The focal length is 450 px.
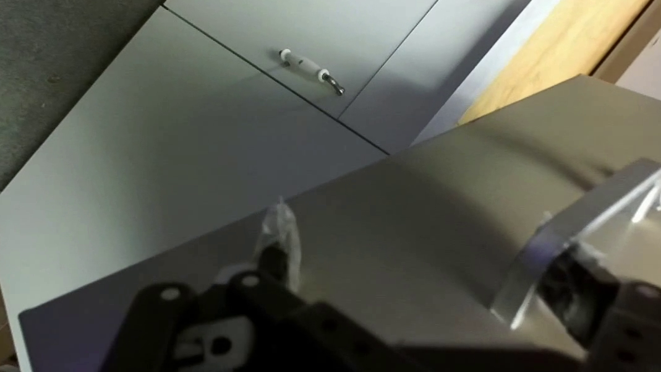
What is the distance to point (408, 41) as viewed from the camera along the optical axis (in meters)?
0.559

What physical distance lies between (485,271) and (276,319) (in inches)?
3.87

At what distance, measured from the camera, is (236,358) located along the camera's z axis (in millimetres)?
113

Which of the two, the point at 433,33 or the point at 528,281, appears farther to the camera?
the point at 433,33

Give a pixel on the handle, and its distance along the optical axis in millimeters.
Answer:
(594,208), 159 millimeters

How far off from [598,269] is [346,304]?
0.249ft

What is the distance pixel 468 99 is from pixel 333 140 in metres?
0.164

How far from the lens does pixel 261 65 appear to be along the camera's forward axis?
654 mm

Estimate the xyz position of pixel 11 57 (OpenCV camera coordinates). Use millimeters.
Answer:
(-659, -266, 931)

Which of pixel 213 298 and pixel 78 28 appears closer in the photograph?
pixel 213 298

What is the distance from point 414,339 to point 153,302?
3.15 inches

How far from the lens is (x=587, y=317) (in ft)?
0.424

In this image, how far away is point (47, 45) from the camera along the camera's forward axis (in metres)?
0.957

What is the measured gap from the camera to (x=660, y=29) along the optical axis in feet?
1.869

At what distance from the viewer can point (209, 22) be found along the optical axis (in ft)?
2.445

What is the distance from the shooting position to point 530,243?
152 millimetres

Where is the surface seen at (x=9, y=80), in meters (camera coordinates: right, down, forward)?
(-0.674, -0.221, 0.945)

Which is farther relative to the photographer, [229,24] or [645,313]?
[229,24]
